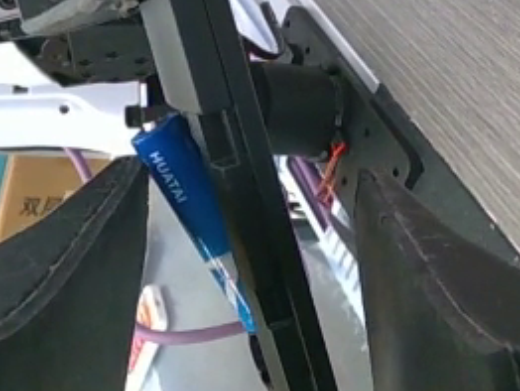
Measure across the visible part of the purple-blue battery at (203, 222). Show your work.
Real span ≈ 3.8 cm
Edge pixels: (155, 125), (256, 328)
Span in pixels = √((256 - 155)² + (328 - 125)²) = 227 px
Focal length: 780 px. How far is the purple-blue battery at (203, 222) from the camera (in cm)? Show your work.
Distance from the camera = focal length · real span / span in pixels = 780 · 3.8 / 227 = 13.1 cm
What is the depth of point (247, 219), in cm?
12.0
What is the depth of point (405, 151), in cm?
45.6
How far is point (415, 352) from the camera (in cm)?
8.7
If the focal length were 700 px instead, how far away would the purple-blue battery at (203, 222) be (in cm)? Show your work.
Distance from the camera = focal length · real span / span in pixels = 700 · 3.8 / 227 = 11.7 cm
